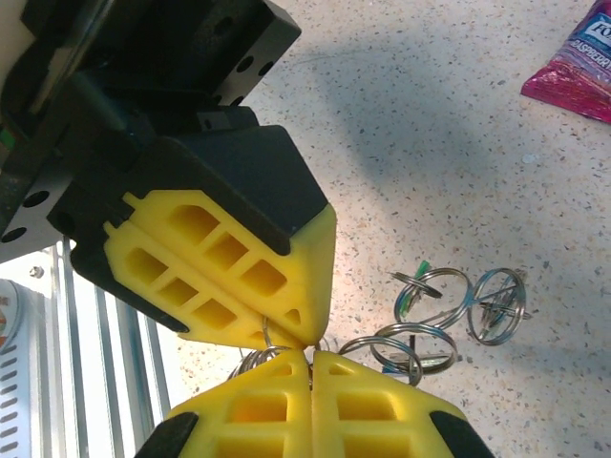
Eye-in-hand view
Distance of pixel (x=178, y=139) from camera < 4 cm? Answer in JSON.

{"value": false}

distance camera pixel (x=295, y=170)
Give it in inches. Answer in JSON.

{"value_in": 4.2}

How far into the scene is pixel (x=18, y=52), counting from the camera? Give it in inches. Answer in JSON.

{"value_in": 3.4}

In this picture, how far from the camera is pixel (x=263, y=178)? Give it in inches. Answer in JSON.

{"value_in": 3.6}

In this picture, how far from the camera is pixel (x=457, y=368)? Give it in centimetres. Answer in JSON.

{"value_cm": 22.0}

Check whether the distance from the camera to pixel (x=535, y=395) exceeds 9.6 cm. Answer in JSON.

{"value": true}

